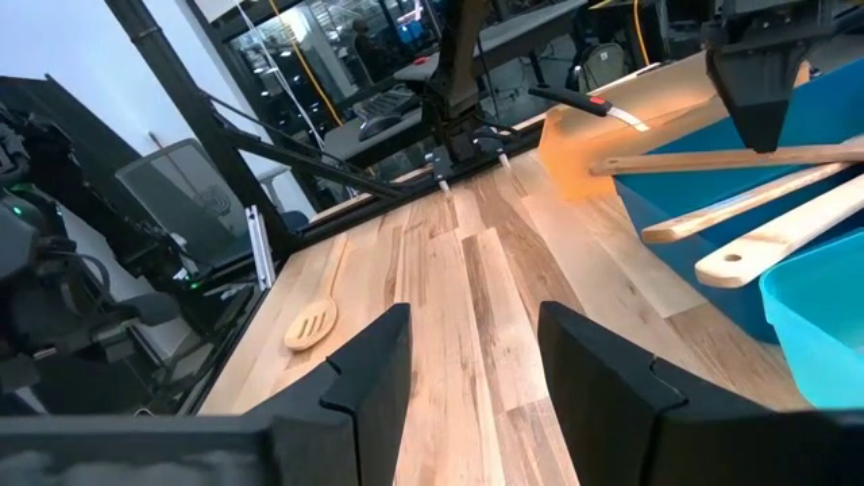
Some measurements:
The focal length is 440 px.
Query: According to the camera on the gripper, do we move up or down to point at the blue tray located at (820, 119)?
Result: That's a move up.
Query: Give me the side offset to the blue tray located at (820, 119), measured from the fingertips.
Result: Something like 314 millimetres to the right.
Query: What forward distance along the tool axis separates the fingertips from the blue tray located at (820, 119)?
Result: The blue tray located at (820, 119): 293 millimetres.
